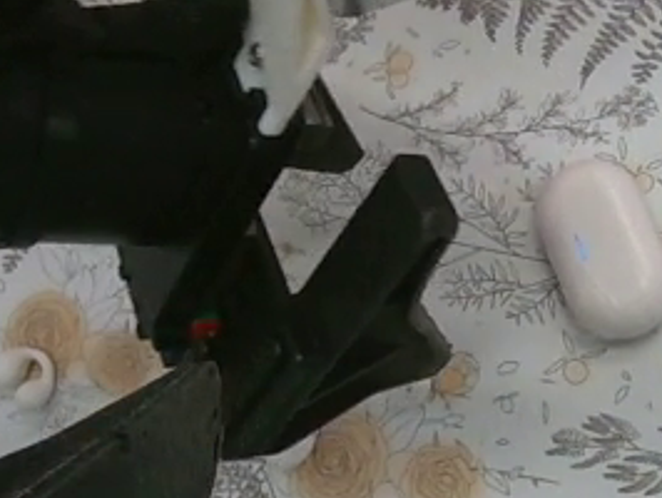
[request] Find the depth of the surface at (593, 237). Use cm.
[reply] Roughly 33.6 centimetres
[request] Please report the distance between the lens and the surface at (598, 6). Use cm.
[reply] Roughly 38.4 centimetres
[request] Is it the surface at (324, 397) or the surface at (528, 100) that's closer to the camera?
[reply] The surface at (324, 397)
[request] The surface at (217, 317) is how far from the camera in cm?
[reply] Roughly 26.9 centimetres
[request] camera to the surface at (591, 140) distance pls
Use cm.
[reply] Roughly 37.1 centimetres
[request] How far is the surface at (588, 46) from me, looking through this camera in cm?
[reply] Roughly 38.1 centimetres
